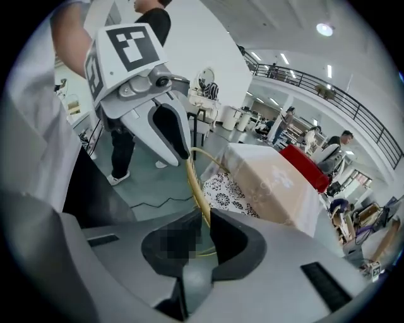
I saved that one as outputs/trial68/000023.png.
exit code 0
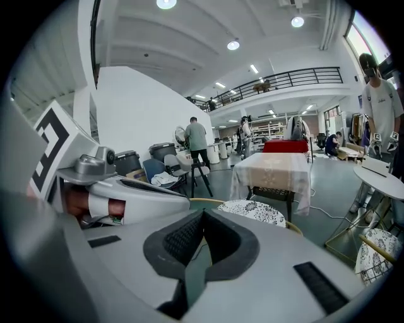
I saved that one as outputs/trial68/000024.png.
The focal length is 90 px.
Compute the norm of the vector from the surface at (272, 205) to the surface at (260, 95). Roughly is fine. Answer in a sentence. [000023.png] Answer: The surface at (260, 95) lies at a distance from the surface at (272, 205) of about 236 in.
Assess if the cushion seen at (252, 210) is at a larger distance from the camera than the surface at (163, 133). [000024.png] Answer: no
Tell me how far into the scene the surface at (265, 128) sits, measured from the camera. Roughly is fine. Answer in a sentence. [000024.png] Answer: The surface at (265, 128) is at a depth of 175 in.
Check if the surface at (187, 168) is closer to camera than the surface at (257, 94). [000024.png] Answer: yes
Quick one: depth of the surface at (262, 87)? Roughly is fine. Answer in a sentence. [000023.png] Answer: From the lens, the surface at (262, 87) is about 138 in away.
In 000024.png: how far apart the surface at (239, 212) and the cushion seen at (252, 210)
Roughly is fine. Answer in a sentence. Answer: In the real scene, the surface at (239, 212) and the cushion seen at (252, 210) are separated by 3 in, point to point.
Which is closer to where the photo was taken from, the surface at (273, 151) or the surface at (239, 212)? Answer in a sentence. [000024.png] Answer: Of the surface at (273, 151) and the surface at (239, 212), the camera is closer to the surface at (239, 212).
